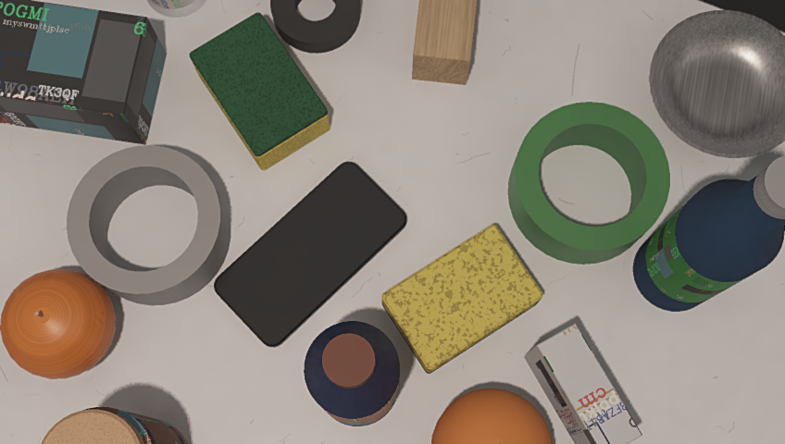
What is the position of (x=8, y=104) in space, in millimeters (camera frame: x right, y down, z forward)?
(-274, -84, 723)

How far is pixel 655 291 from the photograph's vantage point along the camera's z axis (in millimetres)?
712

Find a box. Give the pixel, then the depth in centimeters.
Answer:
[580, 390], 65.6 centimeters

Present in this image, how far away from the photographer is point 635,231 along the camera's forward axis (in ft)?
2.31

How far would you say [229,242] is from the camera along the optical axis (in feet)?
2.46

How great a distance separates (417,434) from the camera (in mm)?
717

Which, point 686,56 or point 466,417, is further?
point 686,56

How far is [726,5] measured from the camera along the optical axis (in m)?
1.22

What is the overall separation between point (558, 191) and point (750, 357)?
18.2cm

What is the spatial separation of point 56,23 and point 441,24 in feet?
0.91

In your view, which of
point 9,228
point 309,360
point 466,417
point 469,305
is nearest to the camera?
point 309,360

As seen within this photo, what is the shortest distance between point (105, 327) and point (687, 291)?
39.2 centimetres

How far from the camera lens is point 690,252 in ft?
2.02

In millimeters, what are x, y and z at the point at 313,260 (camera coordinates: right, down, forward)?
(-58, 28, 740)

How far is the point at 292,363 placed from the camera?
0.73 metres

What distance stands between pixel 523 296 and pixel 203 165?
0.852ft

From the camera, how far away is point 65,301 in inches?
26.50

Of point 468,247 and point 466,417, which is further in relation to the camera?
point 468,247
